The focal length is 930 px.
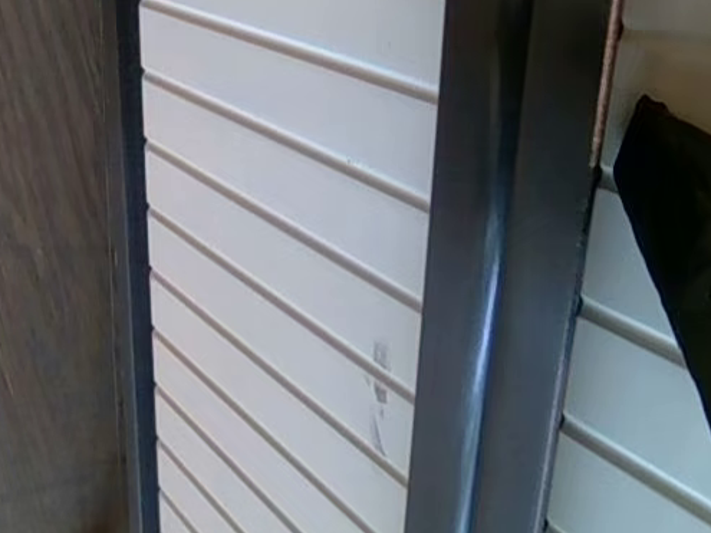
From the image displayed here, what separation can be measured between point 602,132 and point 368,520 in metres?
0.107

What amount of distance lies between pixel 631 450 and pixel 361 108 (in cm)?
7.3

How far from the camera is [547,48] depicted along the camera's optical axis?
0.127m

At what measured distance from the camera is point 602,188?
13.8 cm

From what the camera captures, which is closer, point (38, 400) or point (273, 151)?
point (273, 151)

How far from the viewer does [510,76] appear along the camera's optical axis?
0.130m

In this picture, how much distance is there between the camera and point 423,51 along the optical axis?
15.6 centimetres

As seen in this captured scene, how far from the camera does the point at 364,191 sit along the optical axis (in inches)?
7.10

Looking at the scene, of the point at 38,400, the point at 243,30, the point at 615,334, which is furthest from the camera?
the point at 38,400

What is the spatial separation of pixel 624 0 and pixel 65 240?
1.028ft

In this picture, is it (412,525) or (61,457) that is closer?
(412,525)

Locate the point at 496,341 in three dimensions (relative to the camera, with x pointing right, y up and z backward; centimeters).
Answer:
(2.0, -1.1, -14.8)

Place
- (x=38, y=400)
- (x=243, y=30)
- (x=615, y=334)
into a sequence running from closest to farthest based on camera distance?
(x=615, y=334) → (x=243, y=30) → (x=38, y=400)

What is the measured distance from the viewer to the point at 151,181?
266 millimetres

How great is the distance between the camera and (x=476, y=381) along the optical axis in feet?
0.498

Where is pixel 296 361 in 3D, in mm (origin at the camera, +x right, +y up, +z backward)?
(-15, -22, -218)

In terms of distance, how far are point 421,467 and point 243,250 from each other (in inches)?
3.14

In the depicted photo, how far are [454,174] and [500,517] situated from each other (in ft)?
0.196

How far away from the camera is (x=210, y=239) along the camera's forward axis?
9.57 inches

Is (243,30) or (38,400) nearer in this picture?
(243,30)

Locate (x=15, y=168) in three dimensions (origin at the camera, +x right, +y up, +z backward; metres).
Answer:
(-0.142, 0.040, -0.366)

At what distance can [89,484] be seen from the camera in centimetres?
45.4
